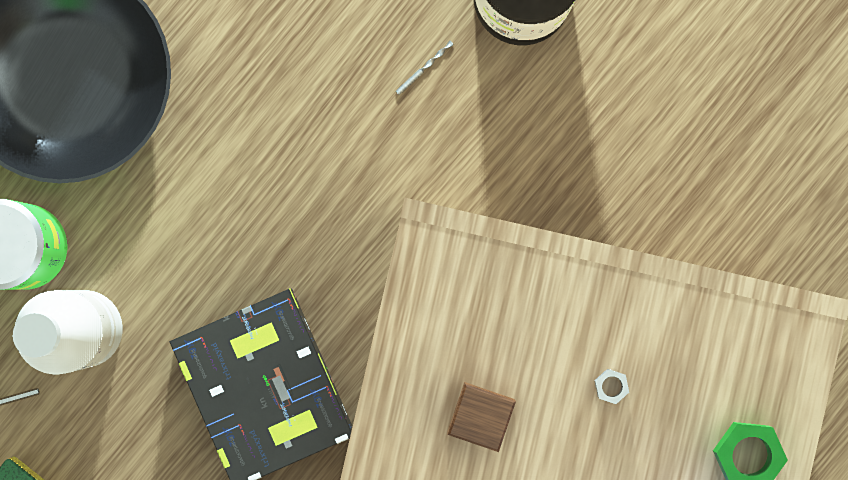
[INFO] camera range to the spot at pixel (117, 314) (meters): 1.82
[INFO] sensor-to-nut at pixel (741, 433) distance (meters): 1.47
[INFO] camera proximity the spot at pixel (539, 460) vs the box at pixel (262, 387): spot at pixel (539, 460)
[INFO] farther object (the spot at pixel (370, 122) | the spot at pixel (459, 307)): spot at pixel (370, 122)
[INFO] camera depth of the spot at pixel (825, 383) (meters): 1.49
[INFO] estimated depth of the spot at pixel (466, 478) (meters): 1.49
